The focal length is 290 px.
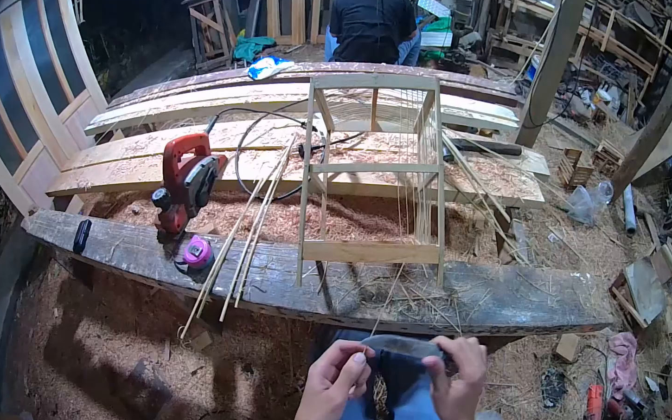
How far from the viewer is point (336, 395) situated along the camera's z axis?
256 mm

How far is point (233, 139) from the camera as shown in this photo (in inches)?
30.43

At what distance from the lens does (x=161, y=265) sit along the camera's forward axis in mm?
516

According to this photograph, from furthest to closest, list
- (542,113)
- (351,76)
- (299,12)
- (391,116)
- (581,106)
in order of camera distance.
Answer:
(299,12), (581,106), (542,113), (391,116), (351,76)

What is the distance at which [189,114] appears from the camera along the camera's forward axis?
0.984 metres

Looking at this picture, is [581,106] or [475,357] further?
[581,106]

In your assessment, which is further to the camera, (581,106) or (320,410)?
(581,106)

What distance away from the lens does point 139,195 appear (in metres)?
1.308

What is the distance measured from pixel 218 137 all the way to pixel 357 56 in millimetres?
1049

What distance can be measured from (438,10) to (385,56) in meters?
1.675

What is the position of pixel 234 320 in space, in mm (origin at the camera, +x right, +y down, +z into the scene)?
(-365, 377, 904)

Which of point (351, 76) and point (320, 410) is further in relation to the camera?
point (351, 76)

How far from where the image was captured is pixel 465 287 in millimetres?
452

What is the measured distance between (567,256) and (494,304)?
1.057 meters

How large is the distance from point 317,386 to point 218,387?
0.782m

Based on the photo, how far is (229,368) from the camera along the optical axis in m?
0.849

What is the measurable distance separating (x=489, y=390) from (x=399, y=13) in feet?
5.818

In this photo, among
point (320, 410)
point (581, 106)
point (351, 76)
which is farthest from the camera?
point (581, 106)

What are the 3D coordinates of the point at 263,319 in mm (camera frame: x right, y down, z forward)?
(-258, 369, 906)

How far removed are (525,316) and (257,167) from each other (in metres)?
0.684

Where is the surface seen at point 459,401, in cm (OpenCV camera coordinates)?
(14.4, 22.9, 26.2)

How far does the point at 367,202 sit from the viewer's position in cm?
112.6

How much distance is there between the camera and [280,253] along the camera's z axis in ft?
1.712
